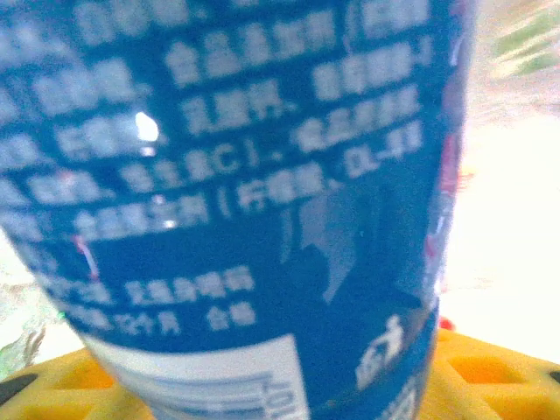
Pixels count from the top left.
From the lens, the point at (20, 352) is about 19 cm away.
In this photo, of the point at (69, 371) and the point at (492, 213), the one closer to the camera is the point at (69, 371).
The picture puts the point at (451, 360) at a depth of 7 cm.
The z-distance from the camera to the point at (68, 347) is 19 cm.
